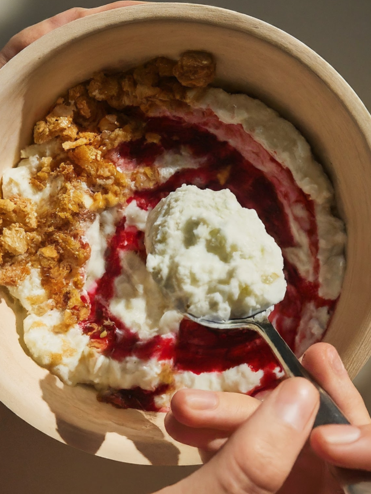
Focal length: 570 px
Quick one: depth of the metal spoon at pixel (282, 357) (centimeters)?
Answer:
19.8cm.
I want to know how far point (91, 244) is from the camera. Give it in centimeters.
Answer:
24.6cm.
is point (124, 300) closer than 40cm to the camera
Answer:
Yes.
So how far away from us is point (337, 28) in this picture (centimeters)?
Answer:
27.7cm.
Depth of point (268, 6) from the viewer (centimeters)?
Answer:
27.9cm.
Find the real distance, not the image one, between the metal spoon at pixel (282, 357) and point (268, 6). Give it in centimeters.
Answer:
17.6cm.
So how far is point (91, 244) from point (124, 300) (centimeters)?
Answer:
2.8cm.
